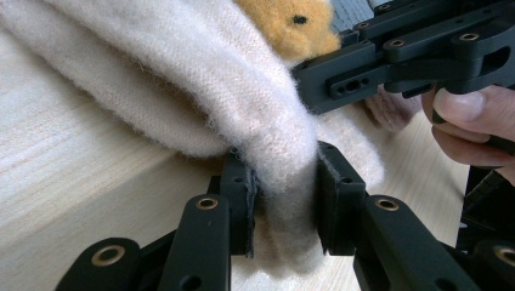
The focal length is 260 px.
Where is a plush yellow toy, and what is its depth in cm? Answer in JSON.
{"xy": [292, 21], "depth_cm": 11.1}
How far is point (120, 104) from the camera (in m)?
0.080
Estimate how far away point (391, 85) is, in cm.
11.2
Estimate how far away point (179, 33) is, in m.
0.078
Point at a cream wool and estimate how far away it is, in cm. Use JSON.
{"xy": [215, 58], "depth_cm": 8.0}
